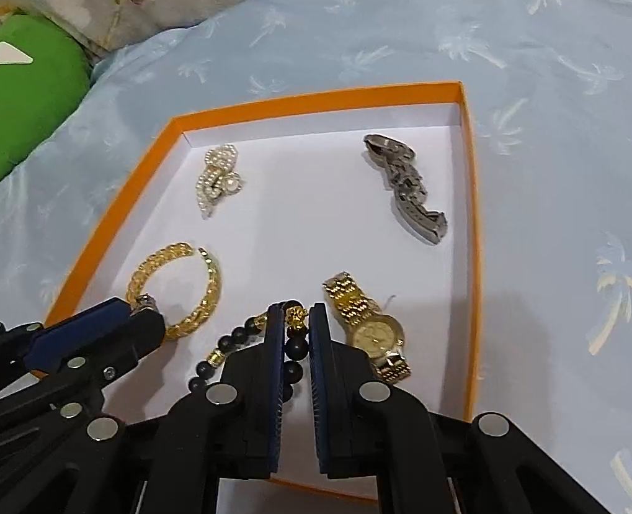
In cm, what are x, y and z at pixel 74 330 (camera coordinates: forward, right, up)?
(13.4, -9.9, -3.3)

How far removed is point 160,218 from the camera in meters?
0.243

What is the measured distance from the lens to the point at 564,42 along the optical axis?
212mm

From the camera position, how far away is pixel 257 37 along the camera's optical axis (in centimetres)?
33.9

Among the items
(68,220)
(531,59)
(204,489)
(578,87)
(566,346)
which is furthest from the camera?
(68,220)

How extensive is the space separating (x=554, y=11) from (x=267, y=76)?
0.258 metres

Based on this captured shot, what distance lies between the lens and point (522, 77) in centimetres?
21.6

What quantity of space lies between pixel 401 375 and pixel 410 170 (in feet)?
0.332

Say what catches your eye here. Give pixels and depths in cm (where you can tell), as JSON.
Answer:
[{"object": "black bead bracelet", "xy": [232, 347]}, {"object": "tray", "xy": [474, 242], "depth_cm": 14.3}, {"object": "gold watch", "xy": [372, 332], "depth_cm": 14.7}]

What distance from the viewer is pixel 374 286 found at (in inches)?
6.77

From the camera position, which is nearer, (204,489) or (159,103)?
(204,489)

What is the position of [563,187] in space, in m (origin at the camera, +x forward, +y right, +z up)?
(0.168, 0.129, 0.033)

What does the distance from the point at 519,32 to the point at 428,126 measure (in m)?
0.127

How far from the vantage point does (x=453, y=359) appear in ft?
0.464

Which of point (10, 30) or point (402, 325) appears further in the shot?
point (10, 30)

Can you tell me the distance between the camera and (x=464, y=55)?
0.802 ft

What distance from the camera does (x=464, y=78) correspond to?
0.236 m

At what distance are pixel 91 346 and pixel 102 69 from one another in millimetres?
550
